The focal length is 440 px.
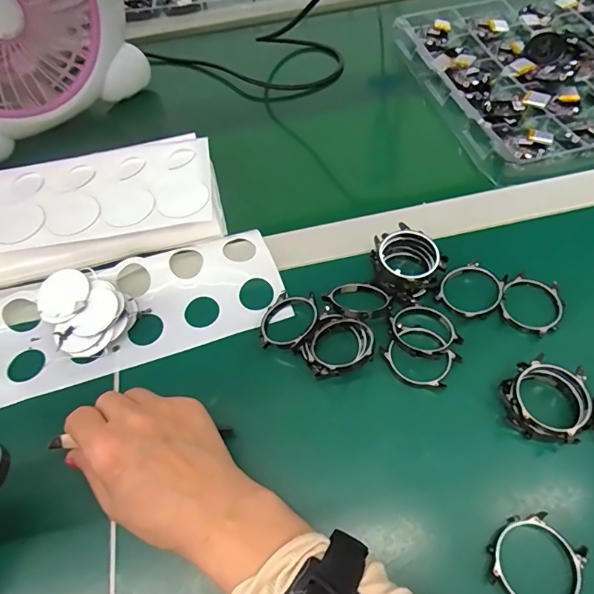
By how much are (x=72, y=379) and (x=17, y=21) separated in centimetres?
33.7

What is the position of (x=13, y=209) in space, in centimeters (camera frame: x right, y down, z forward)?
(-24.1, -7.4, 37.4)

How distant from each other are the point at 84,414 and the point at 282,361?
13.4 cm

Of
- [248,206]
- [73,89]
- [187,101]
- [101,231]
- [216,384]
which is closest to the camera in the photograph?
[216,384]

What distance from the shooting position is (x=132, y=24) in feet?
1.923

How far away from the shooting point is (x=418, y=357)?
0.318 m

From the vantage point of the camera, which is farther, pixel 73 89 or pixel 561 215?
pixel 73 89

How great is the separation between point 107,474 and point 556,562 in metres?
0.253

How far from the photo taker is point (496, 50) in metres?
0.538

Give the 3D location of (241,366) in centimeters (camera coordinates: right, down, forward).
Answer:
(-4.1, 5.1, 32.4)

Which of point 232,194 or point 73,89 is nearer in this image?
point 73,89

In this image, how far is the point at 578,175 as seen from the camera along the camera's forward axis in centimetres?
41.1

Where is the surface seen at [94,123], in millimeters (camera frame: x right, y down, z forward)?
(-239, -205, 519)

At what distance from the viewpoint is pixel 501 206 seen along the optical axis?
1.311 feet

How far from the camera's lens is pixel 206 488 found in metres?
0.241

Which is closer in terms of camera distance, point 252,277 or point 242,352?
point 242,352

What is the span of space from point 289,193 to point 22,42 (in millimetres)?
350

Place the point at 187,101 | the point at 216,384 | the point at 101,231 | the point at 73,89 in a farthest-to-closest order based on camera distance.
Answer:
the point at 187,101, the point at 73,89, the point at 101,231, the point at 216,384

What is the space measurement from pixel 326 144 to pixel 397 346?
386mm

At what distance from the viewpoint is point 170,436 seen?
25.3 cm

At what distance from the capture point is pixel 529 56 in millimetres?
509

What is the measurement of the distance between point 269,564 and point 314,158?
1.730 ft

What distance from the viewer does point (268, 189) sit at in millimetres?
627
